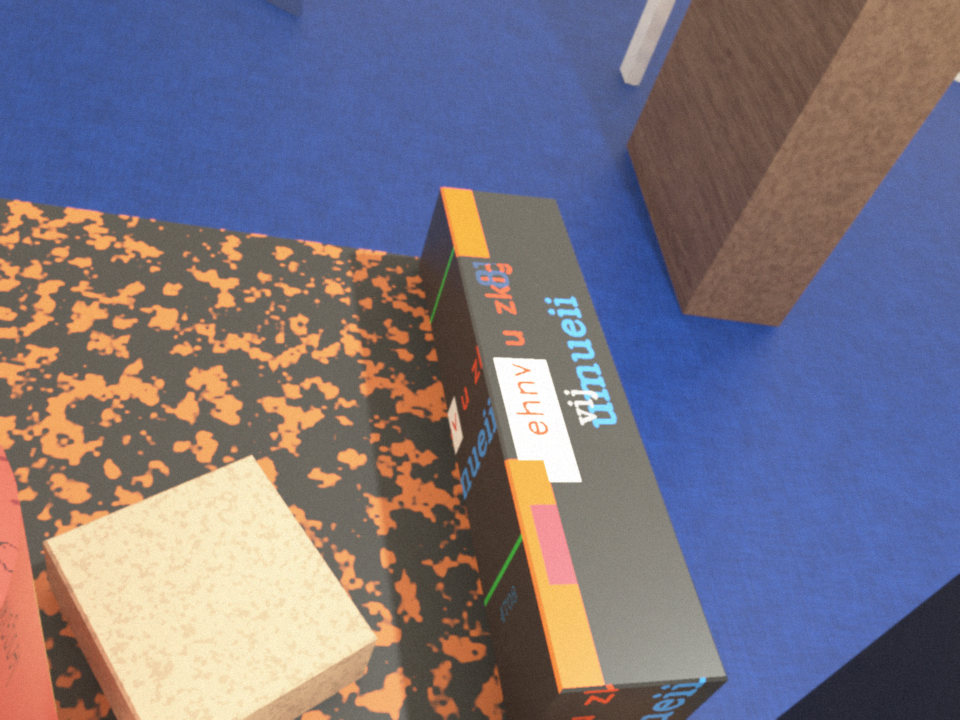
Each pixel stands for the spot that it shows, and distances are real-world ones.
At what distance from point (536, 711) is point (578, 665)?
0.059 feet

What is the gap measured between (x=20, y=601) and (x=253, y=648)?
3.51 inches

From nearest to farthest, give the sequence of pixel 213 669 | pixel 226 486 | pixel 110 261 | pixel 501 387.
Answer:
pixel 213 669
pixel 226 486
pixel 501 387
pixel 110 261

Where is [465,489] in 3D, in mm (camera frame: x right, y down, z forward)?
(-4, 40, 280)

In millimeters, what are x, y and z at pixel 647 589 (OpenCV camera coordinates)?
(42, 58, 230)

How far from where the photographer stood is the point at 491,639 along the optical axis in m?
0.25

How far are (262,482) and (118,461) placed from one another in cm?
5.0

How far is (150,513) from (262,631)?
0.137 ft

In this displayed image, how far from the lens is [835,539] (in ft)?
4.24

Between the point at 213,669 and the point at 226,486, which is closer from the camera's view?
the point at 213,669

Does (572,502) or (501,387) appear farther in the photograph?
(501,387)

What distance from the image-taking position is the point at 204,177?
1.46 m

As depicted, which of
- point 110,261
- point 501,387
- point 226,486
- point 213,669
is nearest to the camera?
point 213,669

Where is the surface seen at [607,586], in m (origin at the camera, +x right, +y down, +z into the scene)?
(0.032, 0.057, 0.227)

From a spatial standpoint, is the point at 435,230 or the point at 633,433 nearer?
the point at 633,433

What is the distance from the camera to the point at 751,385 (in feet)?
4.82

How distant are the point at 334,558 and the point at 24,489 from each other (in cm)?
8.5

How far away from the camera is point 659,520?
24.6 cm

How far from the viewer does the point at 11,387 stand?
0.872ft

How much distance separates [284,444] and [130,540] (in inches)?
2.61

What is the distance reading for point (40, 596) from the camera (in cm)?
22.8

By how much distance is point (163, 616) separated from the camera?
0.21 metres

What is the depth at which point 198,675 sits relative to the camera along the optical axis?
20.1 cm
